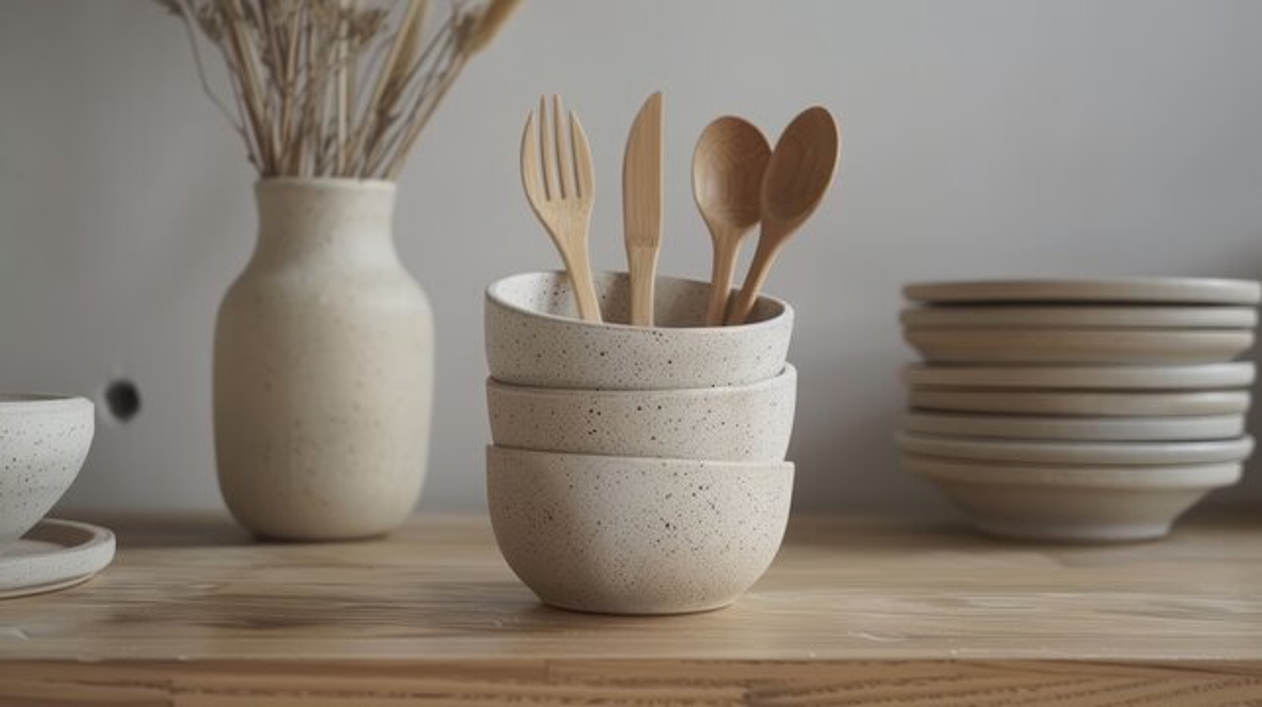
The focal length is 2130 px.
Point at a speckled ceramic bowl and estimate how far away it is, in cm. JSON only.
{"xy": [623, 348], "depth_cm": 85.4}
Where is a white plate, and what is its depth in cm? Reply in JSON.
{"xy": [1076, 425], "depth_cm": 107.6}
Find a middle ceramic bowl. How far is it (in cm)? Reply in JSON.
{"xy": [648, 421], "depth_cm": 85.5}
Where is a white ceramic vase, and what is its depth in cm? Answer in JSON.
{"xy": [324, 368], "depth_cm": 107.3}
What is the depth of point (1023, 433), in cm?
108.2
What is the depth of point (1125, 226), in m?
1.244
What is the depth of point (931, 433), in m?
1.117
